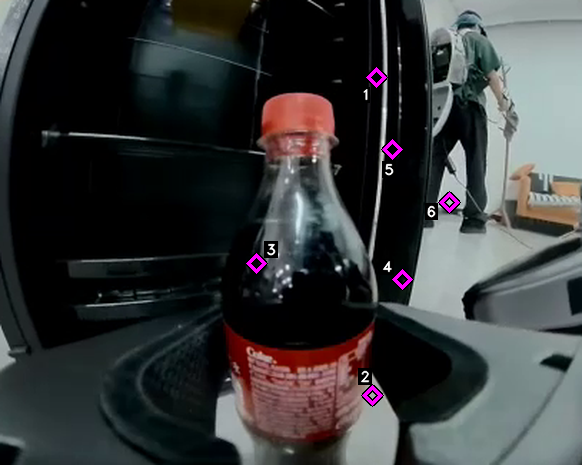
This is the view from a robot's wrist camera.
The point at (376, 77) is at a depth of 20 centimetres.
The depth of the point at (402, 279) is 24 centimetres.
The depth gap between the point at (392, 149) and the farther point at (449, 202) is 204 centimetres.
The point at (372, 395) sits 22 centimetres from the camera.
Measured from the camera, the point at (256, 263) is 5 centimetres away.
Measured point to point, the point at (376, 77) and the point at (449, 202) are 277 centimetres apart.
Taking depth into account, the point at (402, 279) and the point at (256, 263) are 24 centimetres apart.
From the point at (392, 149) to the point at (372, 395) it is 29 centimetres.
